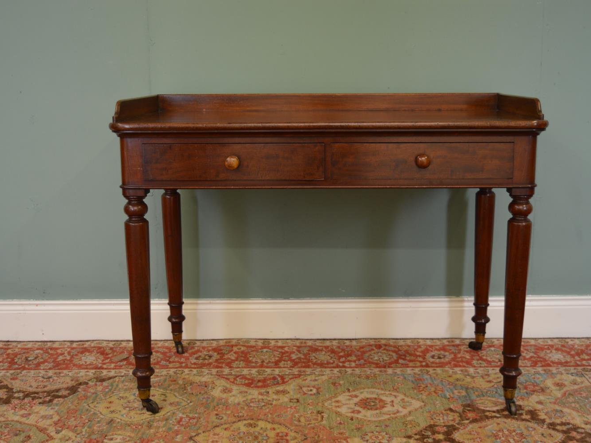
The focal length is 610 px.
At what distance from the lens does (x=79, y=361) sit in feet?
8.24

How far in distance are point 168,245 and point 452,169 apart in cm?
119

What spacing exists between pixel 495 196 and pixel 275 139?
1.14 meters

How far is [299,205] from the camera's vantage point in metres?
2.65

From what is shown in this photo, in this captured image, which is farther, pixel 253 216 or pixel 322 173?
pixel 253 216

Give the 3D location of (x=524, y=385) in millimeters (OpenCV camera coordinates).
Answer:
(855, 613, 2269)

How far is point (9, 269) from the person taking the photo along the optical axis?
2.72 meters

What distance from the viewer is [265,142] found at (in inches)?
76.8

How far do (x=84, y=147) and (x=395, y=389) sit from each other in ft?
5.31

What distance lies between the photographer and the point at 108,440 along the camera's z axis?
1944 mm

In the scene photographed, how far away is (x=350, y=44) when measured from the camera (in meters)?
2.53

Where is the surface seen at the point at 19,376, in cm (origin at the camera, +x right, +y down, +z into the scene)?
(-107, 60, 239)

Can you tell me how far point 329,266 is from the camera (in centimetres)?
270

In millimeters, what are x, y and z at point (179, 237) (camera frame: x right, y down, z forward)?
(-475, 66, 2525)

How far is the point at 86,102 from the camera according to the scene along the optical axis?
2583 millimetres

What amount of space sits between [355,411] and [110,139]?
4.91ft

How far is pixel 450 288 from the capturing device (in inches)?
107

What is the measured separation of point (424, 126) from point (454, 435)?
3.22ft

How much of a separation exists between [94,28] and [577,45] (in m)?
2.00

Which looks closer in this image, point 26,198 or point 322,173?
point 322,173
